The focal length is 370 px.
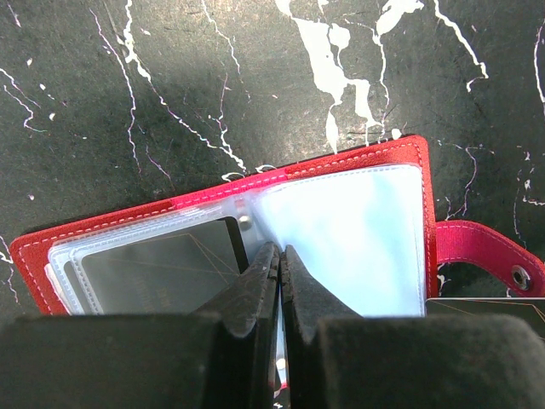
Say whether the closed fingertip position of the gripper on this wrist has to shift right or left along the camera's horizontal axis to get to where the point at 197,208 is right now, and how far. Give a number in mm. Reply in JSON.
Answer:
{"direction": "left", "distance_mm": 31}

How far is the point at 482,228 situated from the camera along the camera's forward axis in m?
0.15

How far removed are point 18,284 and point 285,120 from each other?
116 millimetres

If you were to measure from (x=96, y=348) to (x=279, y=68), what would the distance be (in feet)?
0.38

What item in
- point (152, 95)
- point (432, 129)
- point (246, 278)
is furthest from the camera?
point (432, 129)

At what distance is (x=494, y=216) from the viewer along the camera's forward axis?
16.7cm

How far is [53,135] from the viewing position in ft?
0.41

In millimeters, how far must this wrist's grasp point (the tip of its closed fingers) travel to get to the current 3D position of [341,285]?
30

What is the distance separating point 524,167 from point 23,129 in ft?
0.65

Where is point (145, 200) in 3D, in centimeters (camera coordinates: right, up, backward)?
(-4.6, 0.1, -13.6)

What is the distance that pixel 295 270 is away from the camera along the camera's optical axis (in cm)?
11.2

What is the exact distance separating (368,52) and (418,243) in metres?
0.08

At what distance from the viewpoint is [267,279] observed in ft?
0.34

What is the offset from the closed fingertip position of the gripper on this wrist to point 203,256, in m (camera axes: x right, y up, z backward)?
(-0.029, -0.001, 0.007)

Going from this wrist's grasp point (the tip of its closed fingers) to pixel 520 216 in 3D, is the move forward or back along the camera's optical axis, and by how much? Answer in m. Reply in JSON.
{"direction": "forward", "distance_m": 0.020}

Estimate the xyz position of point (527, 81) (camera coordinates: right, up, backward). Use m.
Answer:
(0.106, 0.051, -0.148)

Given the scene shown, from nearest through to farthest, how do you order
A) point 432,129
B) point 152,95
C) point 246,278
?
point 246,278
point 152,95
point 432,129

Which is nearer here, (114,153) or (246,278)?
(246,278)

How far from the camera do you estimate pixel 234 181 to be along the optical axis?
0.14m

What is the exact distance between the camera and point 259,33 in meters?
0.12

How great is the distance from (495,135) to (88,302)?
0.584 feet

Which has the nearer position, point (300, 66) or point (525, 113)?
point (300, 66)

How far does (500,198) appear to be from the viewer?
164 millimetres

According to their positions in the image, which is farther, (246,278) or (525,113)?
(525,113)

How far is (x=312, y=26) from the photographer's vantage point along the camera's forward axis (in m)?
0.13

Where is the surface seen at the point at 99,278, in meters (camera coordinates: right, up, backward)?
(-0.065, -0.028, -0.139)

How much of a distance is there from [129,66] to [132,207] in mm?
49
